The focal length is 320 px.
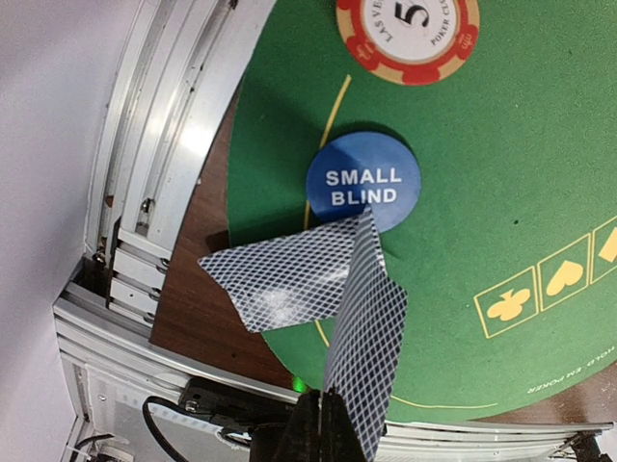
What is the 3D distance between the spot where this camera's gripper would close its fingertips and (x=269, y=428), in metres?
0.188

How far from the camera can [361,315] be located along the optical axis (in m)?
0.108

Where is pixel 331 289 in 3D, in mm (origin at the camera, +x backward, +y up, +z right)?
(-154, -23, 6)

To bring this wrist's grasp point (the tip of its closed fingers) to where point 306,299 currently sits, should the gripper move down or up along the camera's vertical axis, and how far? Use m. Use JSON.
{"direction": "up", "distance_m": 0.023}

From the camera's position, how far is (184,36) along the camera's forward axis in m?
0.114

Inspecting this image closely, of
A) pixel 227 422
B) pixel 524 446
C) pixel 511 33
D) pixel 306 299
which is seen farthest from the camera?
pixel 524 446

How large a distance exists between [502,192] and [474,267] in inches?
1.82

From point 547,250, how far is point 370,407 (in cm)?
14.2

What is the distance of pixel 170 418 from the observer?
0.933 feet

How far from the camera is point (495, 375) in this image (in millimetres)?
243

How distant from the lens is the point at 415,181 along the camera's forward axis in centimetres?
12.9

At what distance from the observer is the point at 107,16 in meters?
0.104

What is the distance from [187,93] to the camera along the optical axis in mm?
127

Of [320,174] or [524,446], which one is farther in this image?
[524,446]

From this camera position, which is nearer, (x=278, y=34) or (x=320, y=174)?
(x=278, y=34)

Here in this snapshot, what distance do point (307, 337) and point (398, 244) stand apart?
8.4cm

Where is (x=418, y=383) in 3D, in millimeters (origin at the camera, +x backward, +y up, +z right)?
(-237, -116, 82)

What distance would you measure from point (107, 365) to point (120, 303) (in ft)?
0.245

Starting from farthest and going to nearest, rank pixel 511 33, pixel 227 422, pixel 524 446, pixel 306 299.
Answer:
pixel 524 446, pixel 227 422, pixel 306 299, pixel 511 33

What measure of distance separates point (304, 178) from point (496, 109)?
8.6cm

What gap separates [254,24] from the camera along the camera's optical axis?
0.357ft

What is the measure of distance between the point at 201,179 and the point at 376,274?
0.084 m

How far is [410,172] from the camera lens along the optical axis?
0.127m

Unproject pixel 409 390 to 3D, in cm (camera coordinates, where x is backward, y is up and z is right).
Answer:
(-24.3, -12.5, 7.6)

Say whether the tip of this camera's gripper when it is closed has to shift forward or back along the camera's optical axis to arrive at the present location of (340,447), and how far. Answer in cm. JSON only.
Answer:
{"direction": "back", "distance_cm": 3.1}

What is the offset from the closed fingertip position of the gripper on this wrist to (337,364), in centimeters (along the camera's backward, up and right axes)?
(-0.9, 1.1, 0.6)
